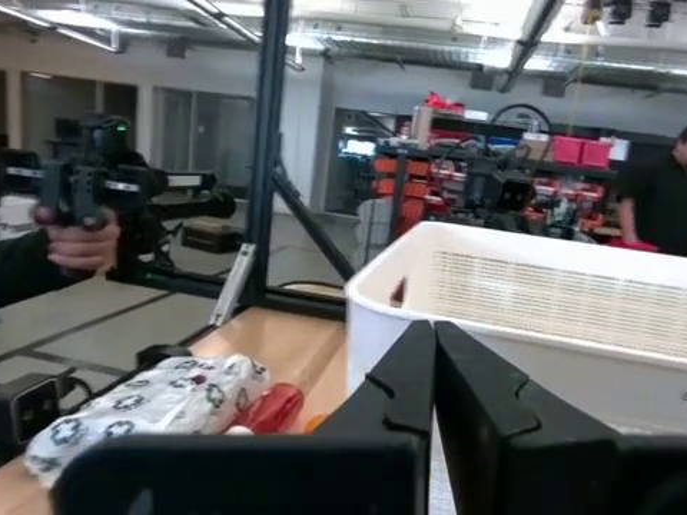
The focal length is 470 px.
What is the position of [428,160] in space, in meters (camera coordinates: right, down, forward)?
(0.481, -0.541, 2.566)

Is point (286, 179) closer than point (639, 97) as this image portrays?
Yes

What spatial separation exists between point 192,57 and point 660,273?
535.7cm

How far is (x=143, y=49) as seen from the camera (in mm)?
4983

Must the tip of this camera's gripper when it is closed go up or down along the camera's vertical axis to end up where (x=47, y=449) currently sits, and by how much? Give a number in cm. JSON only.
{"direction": "down", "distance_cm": 12.9}

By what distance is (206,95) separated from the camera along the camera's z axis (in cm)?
498.3

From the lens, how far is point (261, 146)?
0.756m

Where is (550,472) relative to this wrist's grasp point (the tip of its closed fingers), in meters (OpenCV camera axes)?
(0.000, 0.002, -0.063)

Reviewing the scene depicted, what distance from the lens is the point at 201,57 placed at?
16.236 feet

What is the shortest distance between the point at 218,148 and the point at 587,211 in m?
3.918

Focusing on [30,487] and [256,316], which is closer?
[30,487]

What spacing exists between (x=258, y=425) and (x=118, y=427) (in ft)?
0.377

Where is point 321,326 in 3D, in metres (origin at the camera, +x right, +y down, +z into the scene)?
(-0.034, 0.111, 0.745)

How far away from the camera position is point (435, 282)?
41.6cm

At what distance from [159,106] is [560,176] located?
169.39 inches

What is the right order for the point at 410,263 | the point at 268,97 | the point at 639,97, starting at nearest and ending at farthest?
the point at 410,263 → the point at 268,97 → the point at 639,97

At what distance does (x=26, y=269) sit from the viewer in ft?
2.384

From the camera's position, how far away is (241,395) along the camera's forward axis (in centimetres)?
45.0

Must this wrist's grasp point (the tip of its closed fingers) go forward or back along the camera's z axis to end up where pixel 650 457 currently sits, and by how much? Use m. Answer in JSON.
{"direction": "back", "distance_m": 0.075}

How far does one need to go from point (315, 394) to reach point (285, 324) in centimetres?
22.6

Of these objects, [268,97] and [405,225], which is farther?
[405,225]

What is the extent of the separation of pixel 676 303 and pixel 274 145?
59.7cm

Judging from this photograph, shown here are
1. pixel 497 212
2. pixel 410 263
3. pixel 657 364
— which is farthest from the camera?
pixel 497 212

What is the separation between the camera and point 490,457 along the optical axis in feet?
0.204

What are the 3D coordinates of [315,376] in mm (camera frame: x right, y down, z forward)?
(-33, 148, 577)

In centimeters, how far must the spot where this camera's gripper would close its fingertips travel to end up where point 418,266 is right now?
28.6

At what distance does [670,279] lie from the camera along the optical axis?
0.375 metres
